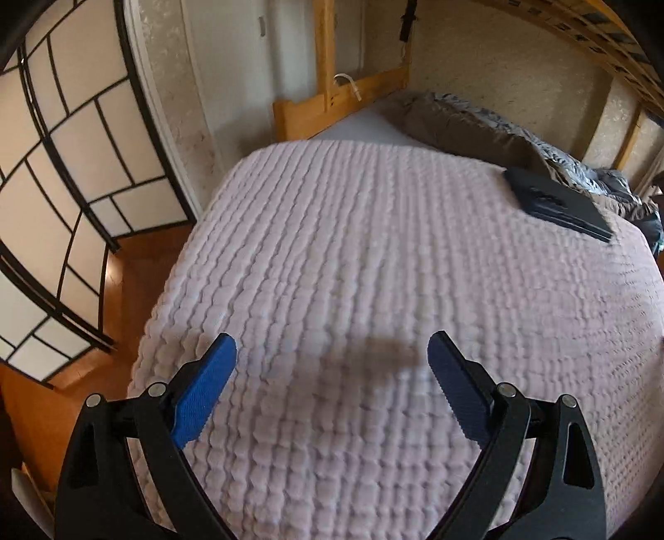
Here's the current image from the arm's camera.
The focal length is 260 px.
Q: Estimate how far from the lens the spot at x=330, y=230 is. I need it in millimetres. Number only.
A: 160
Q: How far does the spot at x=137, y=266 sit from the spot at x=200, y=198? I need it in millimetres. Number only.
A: 566
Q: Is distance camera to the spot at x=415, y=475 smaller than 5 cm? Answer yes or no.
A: No
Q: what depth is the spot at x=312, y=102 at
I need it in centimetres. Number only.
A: 87.7
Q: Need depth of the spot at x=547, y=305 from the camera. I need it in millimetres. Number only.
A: 123
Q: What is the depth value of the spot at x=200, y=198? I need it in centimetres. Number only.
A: 116.4
